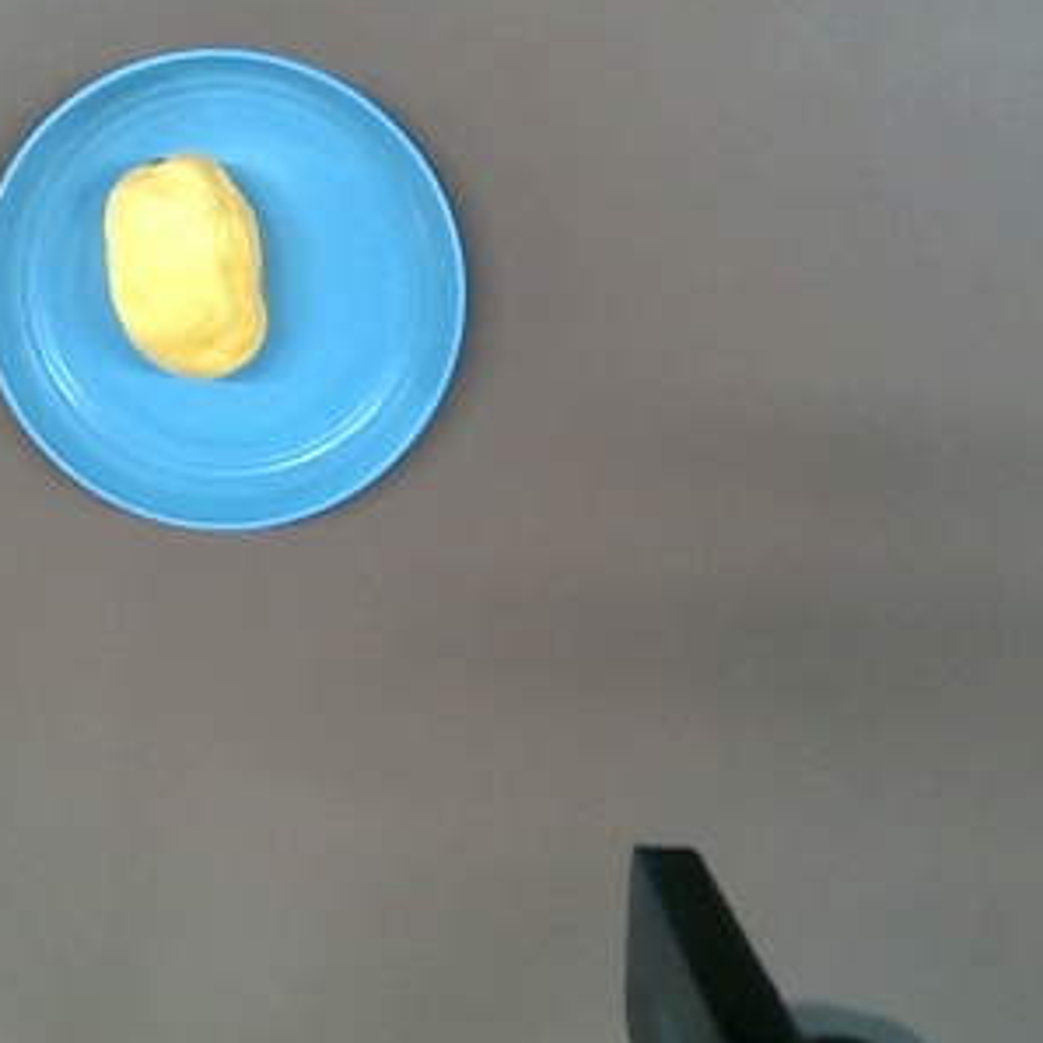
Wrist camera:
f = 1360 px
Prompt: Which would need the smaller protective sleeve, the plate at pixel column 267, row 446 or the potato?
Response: The potato.

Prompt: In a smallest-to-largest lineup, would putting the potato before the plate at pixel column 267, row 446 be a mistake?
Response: No.

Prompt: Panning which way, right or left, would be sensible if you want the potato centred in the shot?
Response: Left.

